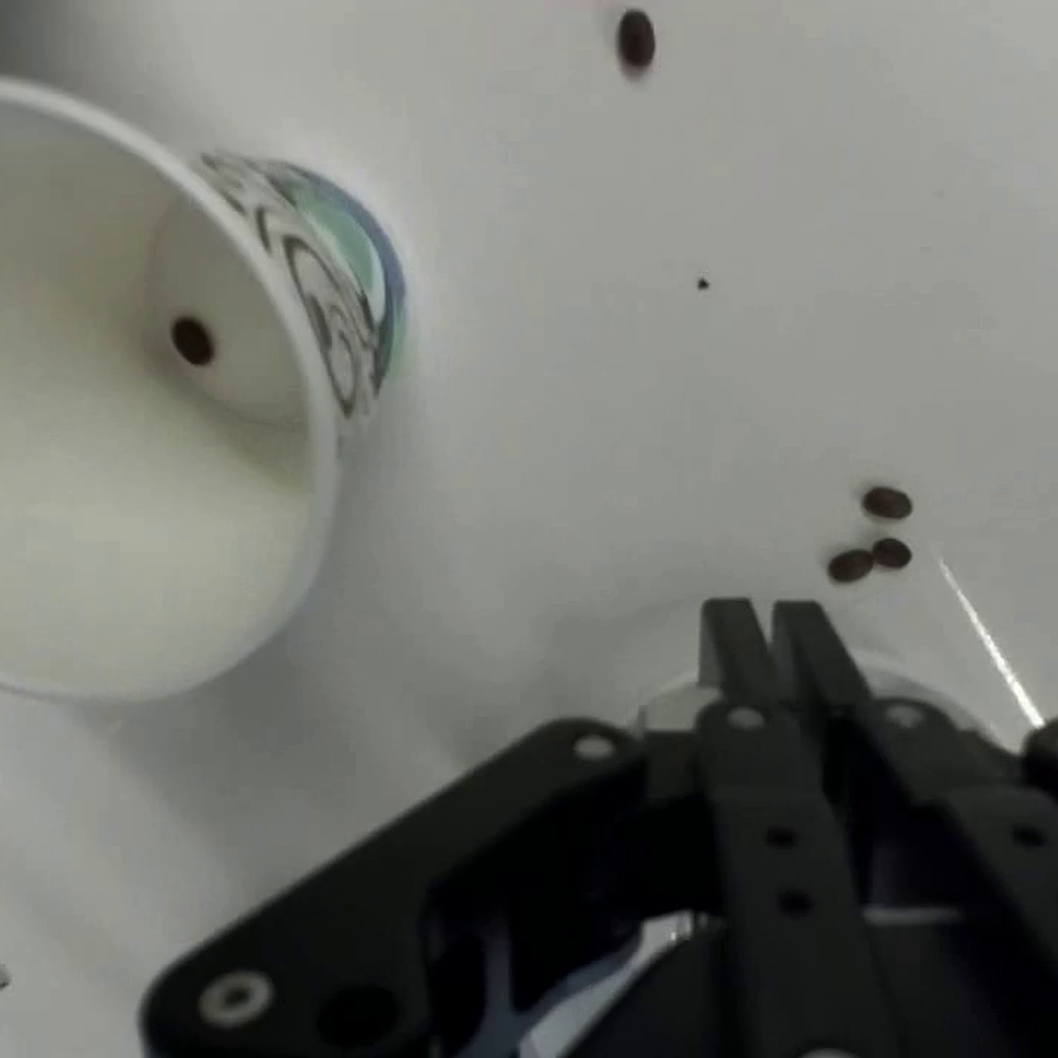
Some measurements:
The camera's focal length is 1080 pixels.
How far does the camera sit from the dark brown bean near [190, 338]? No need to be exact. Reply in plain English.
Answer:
It's roughly 24 cm from the lens.
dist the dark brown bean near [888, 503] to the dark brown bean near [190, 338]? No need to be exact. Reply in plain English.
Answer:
About 17 cm, straight-line.
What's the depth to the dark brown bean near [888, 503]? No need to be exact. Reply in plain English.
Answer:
26 cm, roughly.
